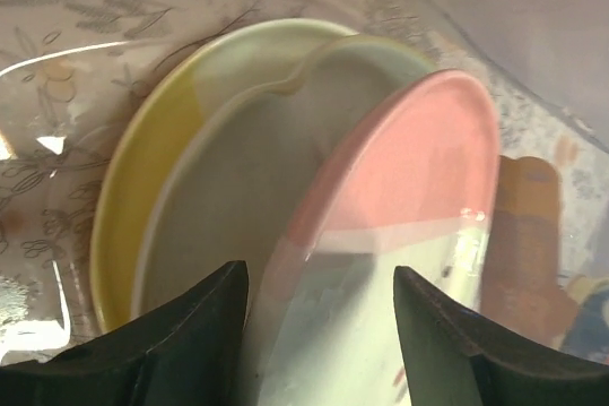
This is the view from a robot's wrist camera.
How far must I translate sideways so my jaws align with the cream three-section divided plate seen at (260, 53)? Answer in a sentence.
It comes to 2.7 cm left.

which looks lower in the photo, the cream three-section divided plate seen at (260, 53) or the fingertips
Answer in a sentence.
In the photo, the fingertips appear lower than the cream three-section divided plate seen at (260, 53).

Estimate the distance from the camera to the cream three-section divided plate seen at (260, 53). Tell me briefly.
About 19.3 cm.

